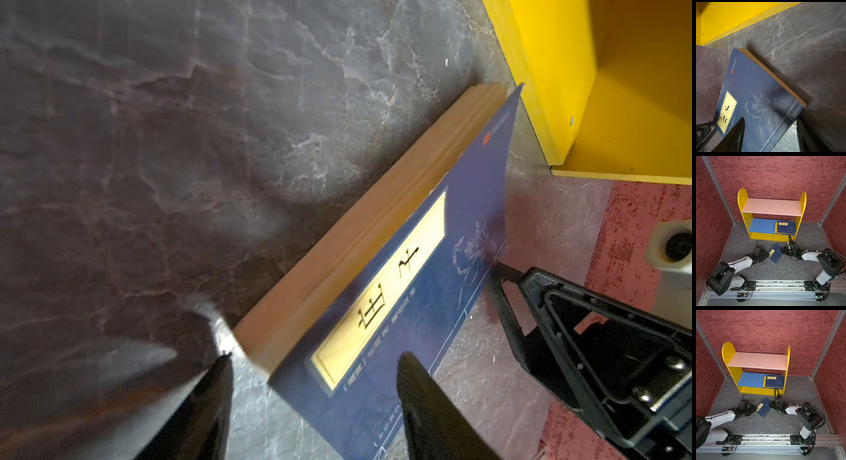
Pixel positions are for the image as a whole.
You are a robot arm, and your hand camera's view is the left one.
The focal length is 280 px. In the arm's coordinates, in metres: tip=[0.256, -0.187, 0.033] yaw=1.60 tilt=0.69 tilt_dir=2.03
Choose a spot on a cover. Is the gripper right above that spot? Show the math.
Cover: at (394, 263)
Going straight down, the gripper lands at: (308, 365)
Gap right in the picture: about 0.046 m
Gap up in the picture: about 0.024 m
Picture right, in the arm's axes = (cos(yaw), sin(yaw)) = (cos(1.60), sin(1.60)) = (-0.029, 1.000)
Picture up, in the arm's axes = (-sin(yaw), cos(yaw)) = (-1.000, -0.029)
Move = gap right * picture right + gap up * picture up = 0.046 * (-0.029, 1.000) + 0.024 * (-1.000, -0.029) = (-0.025, 0.045) m
New position = tip + move = (0.256, -0.187) + (-0.025, 0.045) = (0.231, -0.142) m
Length of the move = sqrt((-0.025)^2 + 0.045^2) = 0.051 m
Lined up (within 0.02 m)? 0.051 >= 0.02, so no
